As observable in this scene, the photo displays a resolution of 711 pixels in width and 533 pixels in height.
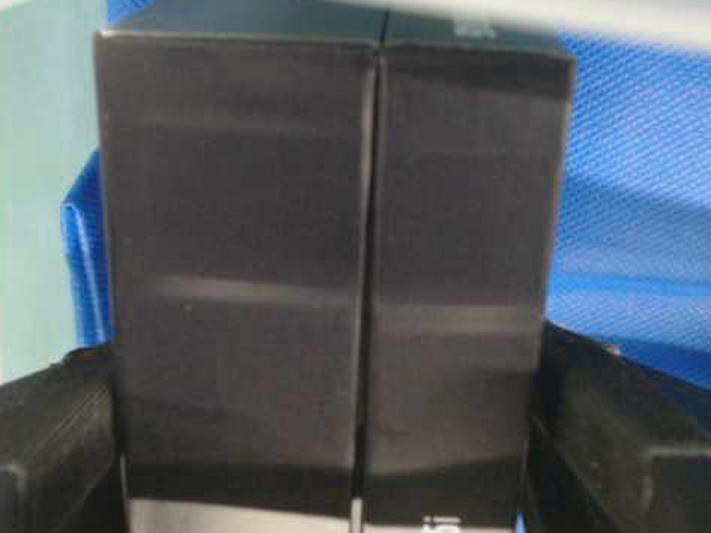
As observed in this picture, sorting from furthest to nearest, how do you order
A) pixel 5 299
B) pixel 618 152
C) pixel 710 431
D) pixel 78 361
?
pixel 618 152
pixel 5 299
pixel 78 361
pixel 710 431

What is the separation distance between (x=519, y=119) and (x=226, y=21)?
0.034m

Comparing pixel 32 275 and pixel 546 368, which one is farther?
pixel 32 275

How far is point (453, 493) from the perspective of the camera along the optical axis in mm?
122

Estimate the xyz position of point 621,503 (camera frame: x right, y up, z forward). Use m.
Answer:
(0.028, -0.025, 0.103)

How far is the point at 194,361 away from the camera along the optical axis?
0.117 metres

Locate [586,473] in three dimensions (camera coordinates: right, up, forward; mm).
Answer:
(28, -25, 116)

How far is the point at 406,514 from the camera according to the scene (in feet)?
0.405

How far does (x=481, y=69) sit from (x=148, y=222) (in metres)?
0.040

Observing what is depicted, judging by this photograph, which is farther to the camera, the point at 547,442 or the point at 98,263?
the point at 98,263

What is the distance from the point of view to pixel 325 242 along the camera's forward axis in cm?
11.0

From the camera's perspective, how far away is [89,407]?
115 millimetres

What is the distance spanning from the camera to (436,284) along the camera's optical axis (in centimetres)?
11.1

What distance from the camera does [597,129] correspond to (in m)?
0.195

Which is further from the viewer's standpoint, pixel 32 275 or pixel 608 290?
pixel 608 290

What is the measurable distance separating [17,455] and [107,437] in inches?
1.04

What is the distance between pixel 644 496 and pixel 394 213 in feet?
0.129

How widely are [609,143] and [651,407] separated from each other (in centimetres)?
9.9

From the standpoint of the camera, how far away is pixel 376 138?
0.106 metres

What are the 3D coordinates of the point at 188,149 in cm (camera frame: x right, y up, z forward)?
(-1.8, 1.3, 10.7)

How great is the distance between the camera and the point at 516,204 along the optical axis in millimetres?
107

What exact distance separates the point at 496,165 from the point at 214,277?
34 millimetres

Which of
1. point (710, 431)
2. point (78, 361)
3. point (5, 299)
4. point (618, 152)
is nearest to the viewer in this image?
point (710, 431)
